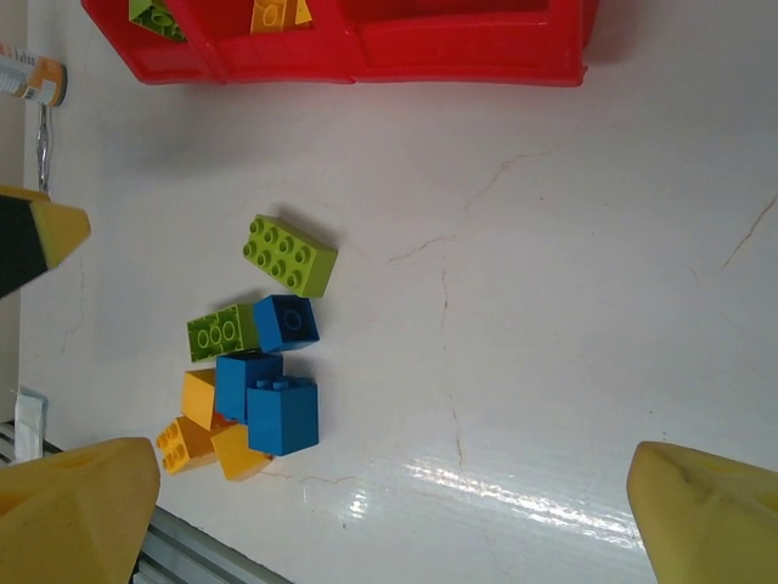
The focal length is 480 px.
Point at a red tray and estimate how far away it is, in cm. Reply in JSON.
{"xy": [506, 41], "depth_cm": 19.2}
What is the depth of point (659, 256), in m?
0.19
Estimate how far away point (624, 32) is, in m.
0.20
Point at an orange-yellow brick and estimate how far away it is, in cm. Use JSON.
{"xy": [238, 461], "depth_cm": 31.7}
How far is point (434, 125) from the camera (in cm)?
25.8
